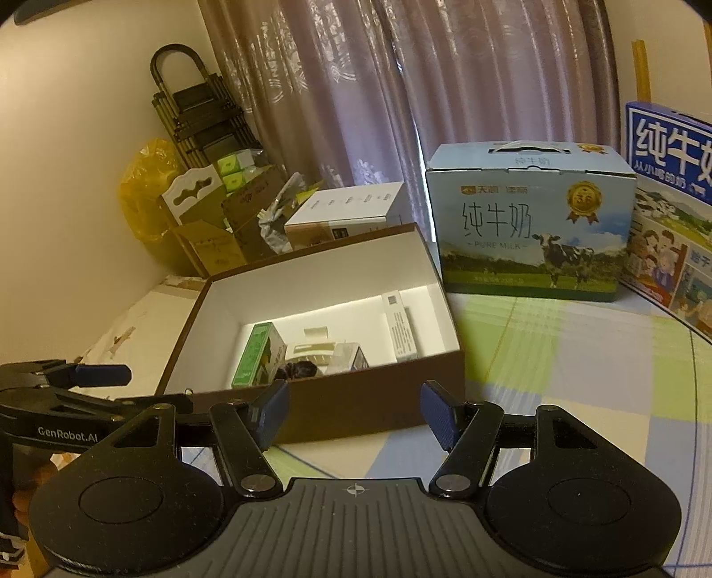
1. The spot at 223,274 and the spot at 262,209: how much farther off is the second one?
approx. 720 mm
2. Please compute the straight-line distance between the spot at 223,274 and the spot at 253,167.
approx. 993 mm
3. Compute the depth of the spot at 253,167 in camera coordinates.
approx. 1298 mm
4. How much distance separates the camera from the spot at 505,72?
approx. 926 mm
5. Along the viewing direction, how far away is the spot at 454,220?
approx. 415 mm
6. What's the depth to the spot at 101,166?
approx. 1119 mm
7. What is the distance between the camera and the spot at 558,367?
approx. 350 mm
